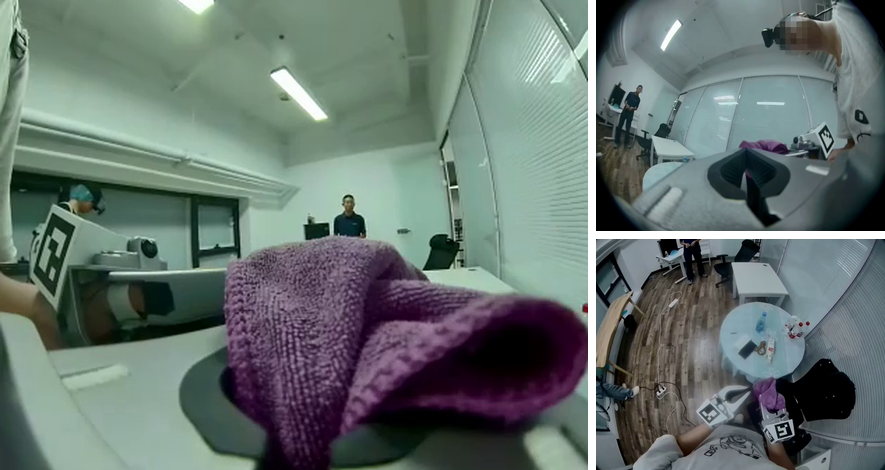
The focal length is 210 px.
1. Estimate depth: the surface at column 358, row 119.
3.61m
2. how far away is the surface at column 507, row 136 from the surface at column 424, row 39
2.17m
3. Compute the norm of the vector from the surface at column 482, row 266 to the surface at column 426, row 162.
2.25m
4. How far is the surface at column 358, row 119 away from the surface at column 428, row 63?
1.72m
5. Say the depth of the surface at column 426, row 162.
3.07m
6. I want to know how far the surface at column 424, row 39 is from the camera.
1.69m
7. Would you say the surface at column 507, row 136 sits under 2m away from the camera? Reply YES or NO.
YES
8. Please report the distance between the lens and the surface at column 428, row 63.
2.03m
